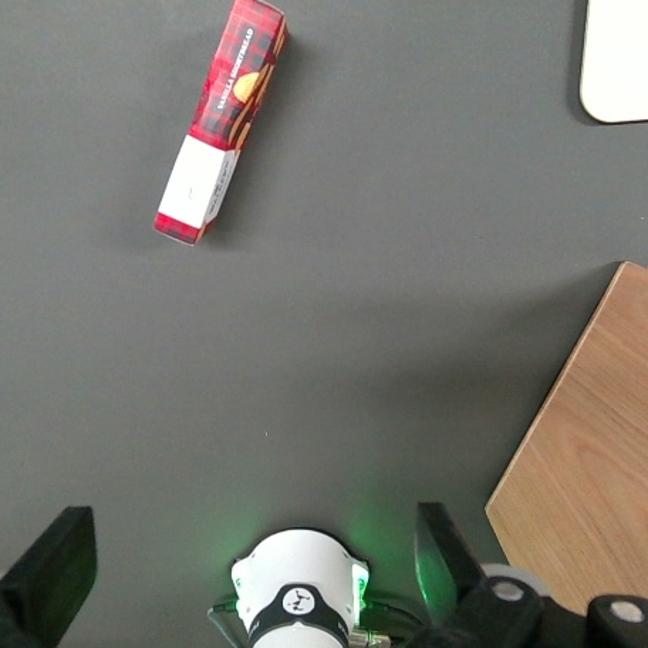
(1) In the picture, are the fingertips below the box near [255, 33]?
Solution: Yes.
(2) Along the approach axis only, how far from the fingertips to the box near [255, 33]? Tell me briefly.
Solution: Close to 33.8 cm.
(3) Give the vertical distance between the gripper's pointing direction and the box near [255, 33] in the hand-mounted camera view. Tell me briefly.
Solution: It's 24.8 cm up.
